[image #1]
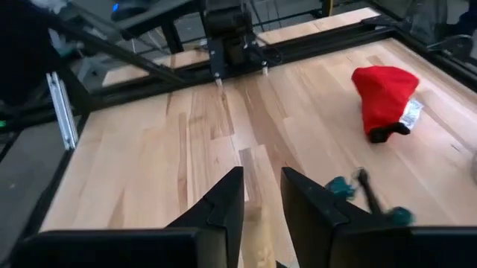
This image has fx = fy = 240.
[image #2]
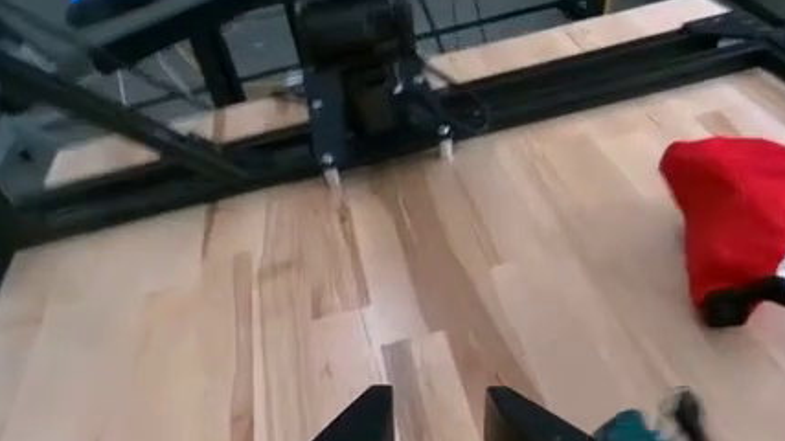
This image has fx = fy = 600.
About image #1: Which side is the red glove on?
Right
